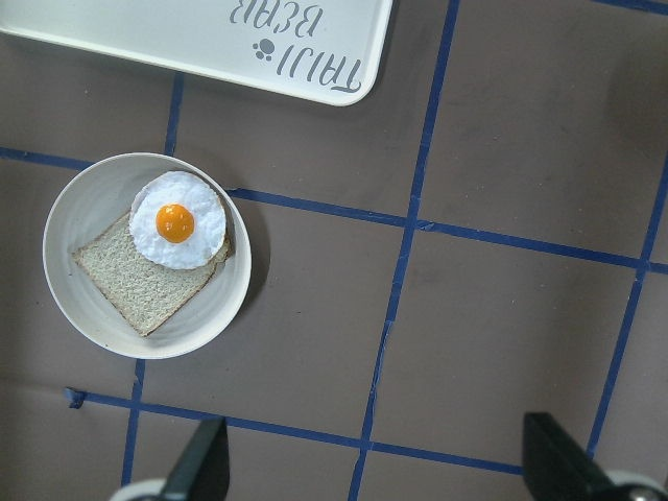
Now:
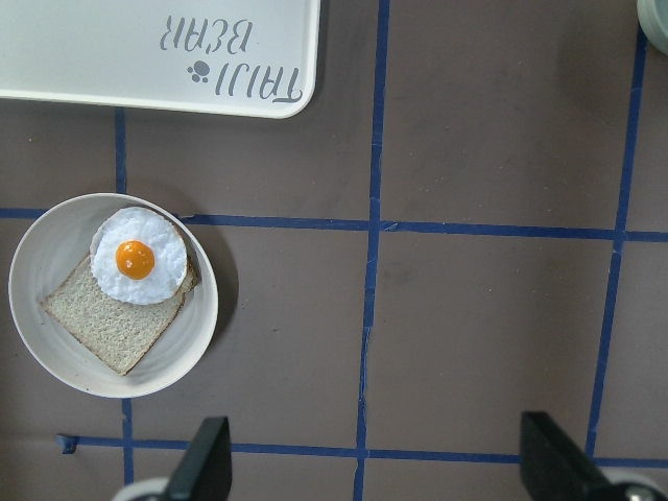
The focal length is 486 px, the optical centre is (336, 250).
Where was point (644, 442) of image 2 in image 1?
[638, 468]
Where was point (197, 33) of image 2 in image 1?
[268, 12]
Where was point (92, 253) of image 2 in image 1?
[133, 210]
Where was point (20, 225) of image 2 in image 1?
[64, 174]
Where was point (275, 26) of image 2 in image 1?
[344, 16]
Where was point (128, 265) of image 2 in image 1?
[168, 228]
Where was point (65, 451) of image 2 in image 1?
[71, 405]
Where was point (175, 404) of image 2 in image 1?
[189, 372]
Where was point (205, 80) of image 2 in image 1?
[268, 59]
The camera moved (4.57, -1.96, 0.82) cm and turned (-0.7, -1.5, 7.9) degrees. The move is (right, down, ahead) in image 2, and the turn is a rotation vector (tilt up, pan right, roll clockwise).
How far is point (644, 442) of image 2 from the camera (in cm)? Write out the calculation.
Match in image 1: (638, 468)
Lens distortion: small
Corrected for the turn = (638, 468) rotated by (0.7, 1.5, -7.9) degrees = (682, 420)
Shift in x = 682 - 644 = 38 px
Pixels from centre = 682 - 336 = 346 px
Depth = (focal length × move right - pixels from centre × move ahead) / shift = (486 × 4.57 - 346 × 0.82) / 38 = (2221.02 - 283.72) / 38 = 1937.3 / 38 = 51.0 cm
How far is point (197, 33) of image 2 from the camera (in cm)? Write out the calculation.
Match in image 1: (268, 12)
Lens distortion: small
Corrected for the turn = (268, 12) rotated by (0.7, 1.5, -7.9) degrees = (248, 16)
Shift in x = 248 - 197 = 51 px
Pixels from centre = 248 - 336 = -88 px
Depth = (focal length × move right - pixels from centre × move ahead) / shift = (486 × 4.57 - (-88) × 0.82) / 51 = (2221.02 - (-72.16)) / 51 = 2293.18 / 51 = 45.0 cm
